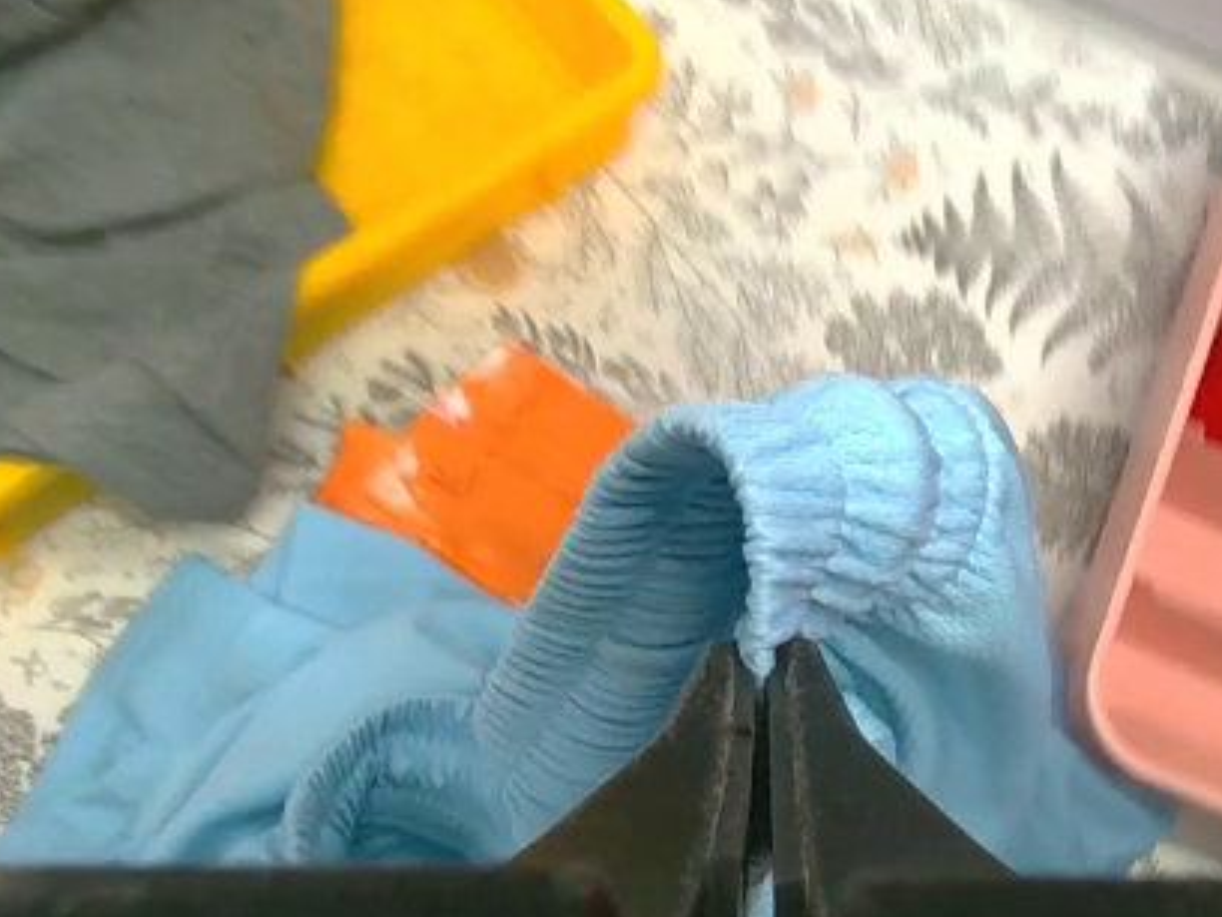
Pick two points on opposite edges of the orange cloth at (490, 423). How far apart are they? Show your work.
True size ≈ 8.2 cm
Endpoints: (416, 545), (532, 356)
Size in pixels = √((532 - 416)² + (545 - 356)²) = 222 px
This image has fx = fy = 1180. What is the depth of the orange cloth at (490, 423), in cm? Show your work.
Depth = focal length · true size / size in pixels = 1180 · 8.2 / 222 = 43.6 cm
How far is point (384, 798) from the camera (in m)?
0.34
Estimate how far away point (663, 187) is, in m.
0.51
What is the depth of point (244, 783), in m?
0.35
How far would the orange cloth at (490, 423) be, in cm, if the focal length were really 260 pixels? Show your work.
Depth = focal length · true size / size in pixels = 260 · 8.2 / 222 = 9.6 cm
